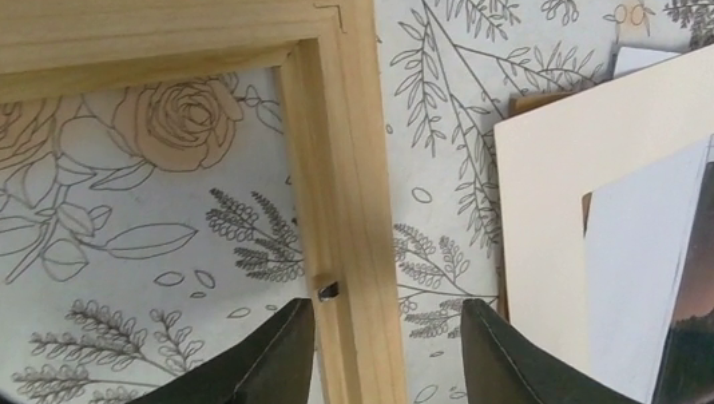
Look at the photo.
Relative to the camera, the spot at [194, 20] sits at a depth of 11.3 cm.
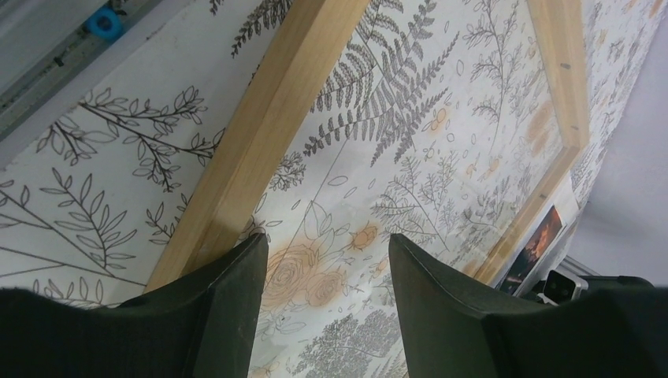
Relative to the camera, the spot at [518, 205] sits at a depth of 39.3 cm.
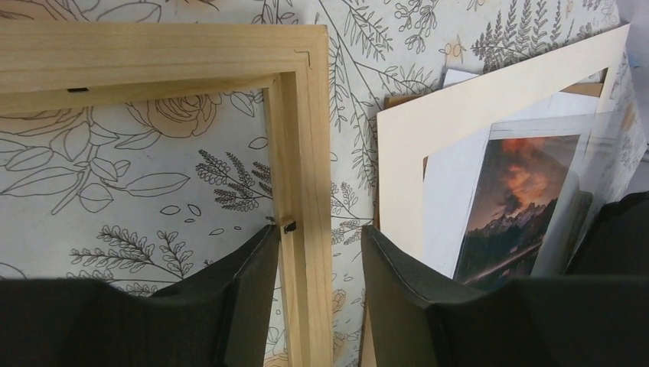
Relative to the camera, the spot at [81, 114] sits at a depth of 9.6 cm.
